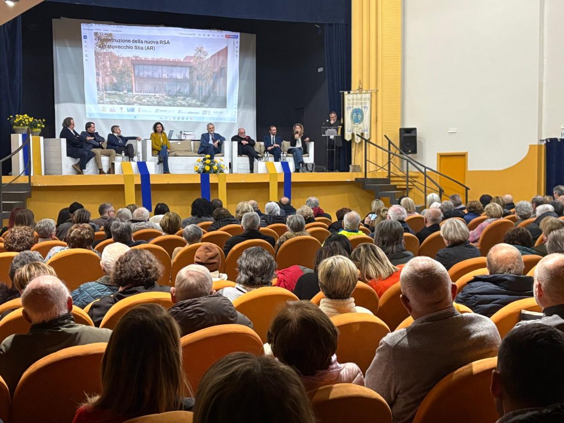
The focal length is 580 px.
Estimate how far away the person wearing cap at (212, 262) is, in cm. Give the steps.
Opposite edges: (213, 243), (213, 281)
Actual span ≈ 24.2 cm
Span in pixels = 281 - 243 = 38 px
Distance = focal length × actual span / span in pixels = 580 × 24.2 / 38 = 369.4 cm
